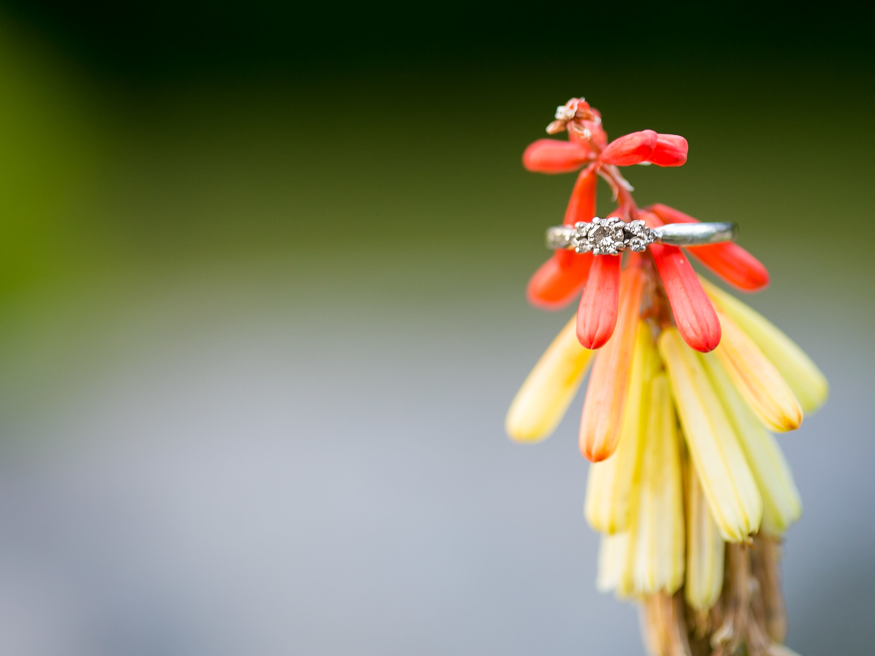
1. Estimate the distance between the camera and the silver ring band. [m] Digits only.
0.07
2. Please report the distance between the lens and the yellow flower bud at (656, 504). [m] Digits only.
0.08
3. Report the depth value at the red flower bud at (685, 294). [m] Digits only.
0.07
